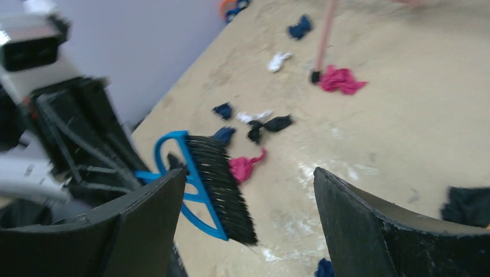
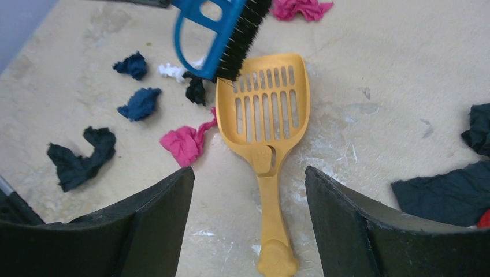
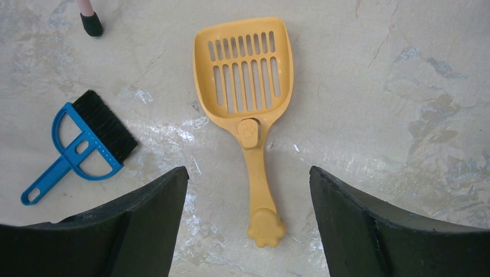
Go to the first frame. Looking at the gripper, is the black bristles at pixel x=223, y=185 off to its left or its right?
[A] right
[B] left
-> [B] left
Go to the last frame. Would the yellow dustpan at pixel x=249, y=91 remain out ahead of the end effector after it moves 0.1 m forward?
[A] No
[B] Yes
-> [B] Yes
